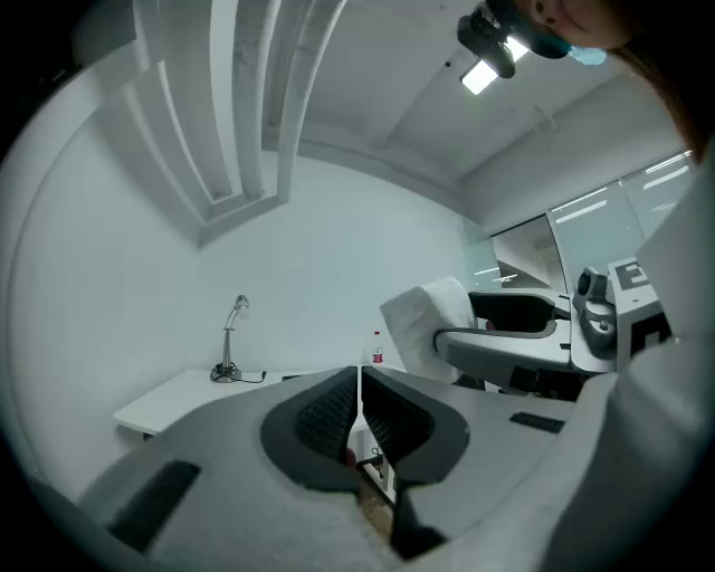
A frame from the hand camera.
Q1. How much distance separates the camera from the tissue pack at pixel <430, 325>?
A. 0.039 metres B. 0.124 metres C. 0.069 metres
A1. B

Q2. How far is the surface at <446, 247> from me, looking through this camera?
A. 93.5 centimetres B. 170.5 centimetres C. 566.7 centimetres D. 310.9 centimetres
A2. B

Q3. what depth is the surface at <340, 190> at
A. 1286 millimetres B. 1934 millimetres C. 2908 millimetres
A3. A

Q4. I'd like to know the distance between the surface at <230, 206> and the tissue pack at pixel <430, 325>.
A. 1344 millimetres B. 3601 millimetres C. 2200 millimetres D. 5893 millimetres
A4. A

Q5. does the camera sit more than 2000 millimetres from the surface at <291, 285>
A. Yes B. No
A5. B

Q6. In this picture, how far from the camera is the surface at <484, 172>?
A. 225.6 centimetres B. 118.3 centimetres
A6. A

